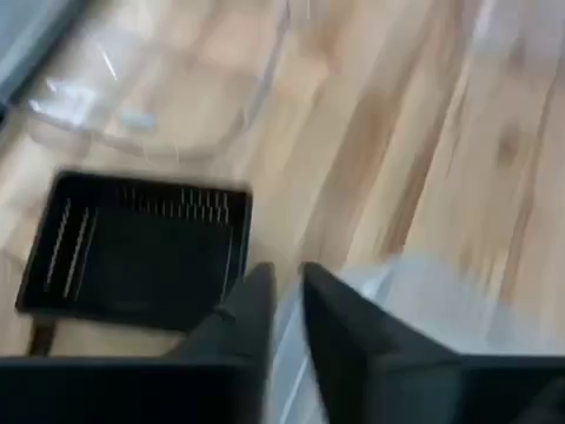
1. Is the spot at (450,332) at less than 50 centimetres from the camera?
yes
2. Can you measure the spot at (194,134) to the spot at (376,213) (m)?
~0.192 metres
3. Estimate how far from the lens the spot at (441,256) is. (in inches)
That's 13.8 inches.
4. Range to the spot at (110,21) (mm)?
Depth: 418 millimetres.
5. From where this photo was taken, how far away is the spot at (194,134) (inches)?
The spot at (194,134) sits about 14.9 inches away.
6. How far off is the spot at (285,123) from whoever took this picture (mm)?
389 millimetres.
